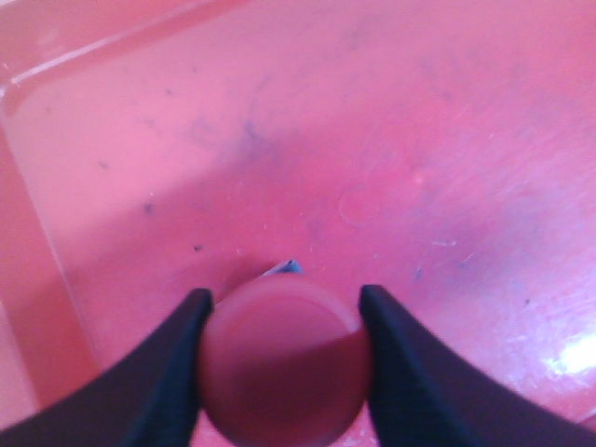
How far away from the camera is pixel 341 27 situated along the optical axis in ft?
0.682

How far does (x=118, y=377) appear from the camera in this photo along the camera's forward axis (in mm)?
76

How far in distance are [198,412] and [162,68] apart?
149 mm

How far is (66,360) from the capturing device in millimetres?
167

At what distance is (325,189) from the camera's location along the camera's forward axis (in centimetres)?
19.3

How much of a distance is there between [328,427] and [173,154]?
13.3 centimetres

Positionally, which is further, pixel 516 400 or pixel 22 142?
pixel 22 142

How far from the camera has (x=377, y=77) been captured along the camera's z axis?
204mm

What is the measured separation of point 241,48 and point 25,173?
106 mm

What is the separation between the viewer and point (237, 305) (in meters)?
0.101

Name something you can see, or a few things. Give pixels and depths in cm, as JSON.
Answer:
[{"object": "tray floor", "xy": [372, 140], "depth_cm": 19.8}]

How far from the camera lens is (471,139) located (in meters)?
0.199

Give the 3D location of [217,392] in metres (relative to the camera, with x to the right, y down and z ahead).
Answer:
(-0.015, 0.040, 0.096)

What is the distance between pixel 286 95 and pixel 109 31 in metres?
0.078

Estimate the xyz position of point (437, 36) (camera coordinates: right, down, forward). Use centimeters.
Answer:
(6.6, -7.5, 20.8)

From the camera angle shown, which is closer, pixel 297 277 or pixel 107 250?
pixel 297 277

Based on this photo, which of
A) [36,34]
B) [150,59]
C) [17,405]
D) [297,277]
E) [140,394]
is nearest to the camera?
[140,394]

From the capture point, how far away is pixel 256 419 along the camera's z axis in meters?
0.094
